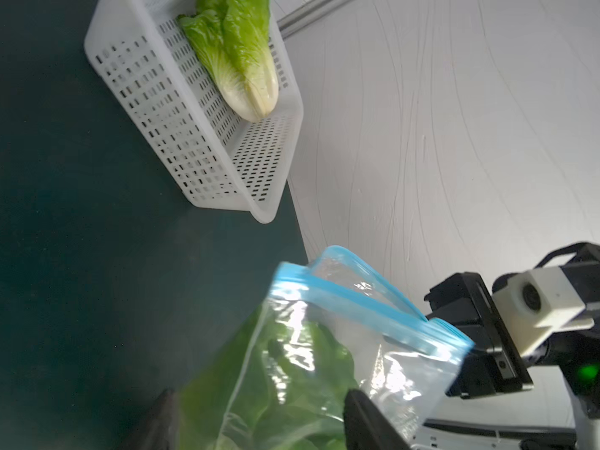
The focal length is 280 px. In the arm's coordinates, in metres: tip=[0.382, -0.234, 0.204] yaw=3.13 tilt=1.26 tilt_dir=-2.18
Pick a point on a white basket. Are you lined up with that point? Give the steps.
White basket: at (169, 132)
Going straight down, the gripper lands at: (10, 397)
Error right in the picture ≈ 0.040 m
Error up in the picture ≈ 0.217 m
Picture right, in the arm's axes = (cos(yaw), sin(yaw)) = (cos(3.13), sin(3.13)) = (-1.000, 0.012)
Picture up, in the arm's axes = (-sin(yaw), cos(yaw)) = (-0.012, -1.000)
Move = error right × picture right + error up × picture up = 0.040 × (-1.000, 0.012) + 0.217 × (-0.012, -1.000) = (-0.043, -0.217) m
Target = tip + move = (0.382, -0.234) + (-0.043, -0.217) = (0.339, -0.451) m
Distance to move = √((-0.043)² + (-0.217)²) = 0.221 m
Lined up (within 0.02 m)? 0.221 ≥ 0.02, so no
